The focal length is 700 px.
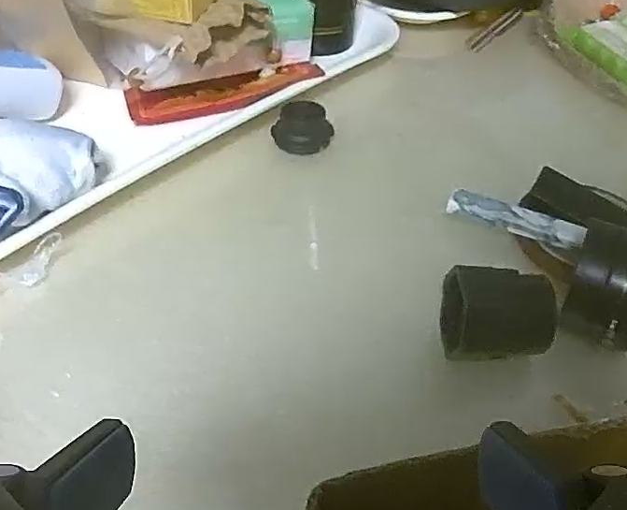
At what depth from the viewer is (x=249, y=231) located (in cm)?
39.0

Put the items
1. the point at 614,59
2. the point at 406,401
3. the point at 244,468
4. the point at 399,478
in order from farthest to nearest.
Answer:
the point at 614,59
the point at 406,401
the point at 244,468
the point at 399,478

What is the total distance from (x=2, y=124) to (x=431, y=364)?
27.4 cm

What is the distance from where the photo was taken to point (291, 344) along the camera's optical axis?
330 millimetres

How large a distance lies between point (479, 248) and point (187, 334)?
168 mm

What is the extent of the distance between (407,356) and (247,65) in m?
0.248

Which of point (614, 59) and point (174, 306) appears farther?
point (614, 59)

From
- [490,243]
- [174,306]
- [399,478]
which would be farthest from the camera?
[490,243]

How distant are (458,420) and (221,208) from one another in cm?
18.7

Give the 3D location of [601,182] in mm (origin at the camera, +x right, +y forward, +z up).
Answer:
(193, 437, 50)

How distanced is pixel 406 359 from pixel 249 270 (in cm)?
9.6

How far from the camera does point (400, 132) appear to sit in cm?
46.7

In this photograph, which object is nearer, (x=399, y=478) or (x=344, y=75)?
(x=399, y=478)

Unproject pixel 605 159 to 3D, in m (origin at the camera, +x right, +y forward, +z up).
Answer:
(0.205, 0.455, 0.068)

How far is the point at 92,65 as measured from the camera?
1.533 feet

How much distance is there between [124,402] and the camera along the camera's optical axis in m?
0.302

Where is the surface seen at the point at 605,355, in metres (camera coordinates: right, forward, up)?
(0.148, 0.328, -0.050)

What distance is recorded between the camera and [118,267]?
14.40 inches

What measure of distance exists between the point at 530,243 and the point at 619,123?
0.589ft

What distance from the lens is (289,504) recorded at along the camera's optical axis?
0.269 m

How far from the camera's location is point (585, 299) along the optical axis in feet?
0.987

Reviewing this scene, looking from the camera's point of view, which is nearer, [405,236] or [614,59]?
[405,236]

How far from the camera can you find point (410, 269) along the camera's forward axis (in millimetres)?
371
